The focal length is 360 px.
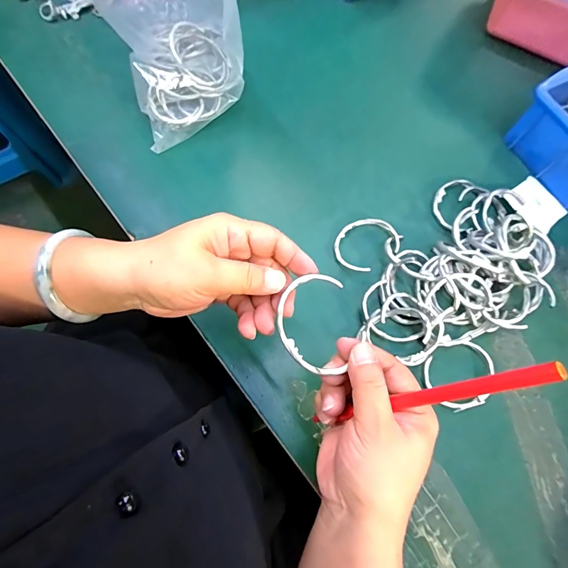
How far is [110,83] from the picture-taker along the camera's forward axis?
415mm

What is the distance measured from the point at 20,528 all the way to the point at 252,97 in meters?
0.423

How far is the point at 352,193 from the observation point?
40.5cm

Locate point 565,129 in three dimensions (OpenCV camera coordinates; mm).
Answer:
(291, -160, 377)

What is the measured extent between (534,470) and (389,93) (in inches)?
17.50

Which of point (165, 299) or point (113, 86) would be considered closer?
point (165, 299)

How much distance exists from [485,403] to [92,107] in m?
0.511

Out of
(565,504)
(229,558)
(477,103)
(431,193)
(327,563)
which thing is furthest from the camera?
(477,103)

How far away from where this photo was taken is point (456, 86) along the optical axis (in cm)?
48.2

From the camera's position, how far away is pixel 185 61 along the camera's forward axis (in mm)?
396

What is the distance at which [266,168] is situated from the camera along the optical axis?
0.402m

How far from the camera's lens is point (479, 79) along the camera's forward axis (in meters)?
0.485

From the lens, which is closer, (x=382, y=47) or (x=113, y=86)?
(x=113, y=86)

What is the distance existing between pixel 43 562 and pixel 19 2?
1.982ft

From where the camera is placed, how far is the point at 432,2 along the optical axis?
520 mm

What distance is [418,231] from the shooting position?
39.2 cm

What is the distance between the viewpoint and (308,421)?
1.045 ft

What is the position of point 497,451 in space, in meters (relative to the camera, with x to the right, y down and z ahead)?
(0.188, 0.148, 0.324)

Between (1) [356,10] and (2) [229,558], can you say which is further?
(1) [356,10]

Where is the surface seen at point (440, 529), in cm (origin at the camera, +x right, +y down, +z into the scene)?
(12.7, 20.0, 29.8)

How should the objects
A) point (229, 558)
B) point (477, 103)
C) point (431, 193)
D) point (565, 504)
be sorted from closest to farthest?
point (229, 558)
point (565, 504)
point (431, 193)
point (477, 103)

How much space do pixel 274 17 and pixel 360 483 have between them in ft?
1.746

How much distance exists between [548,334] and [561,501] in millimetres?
146
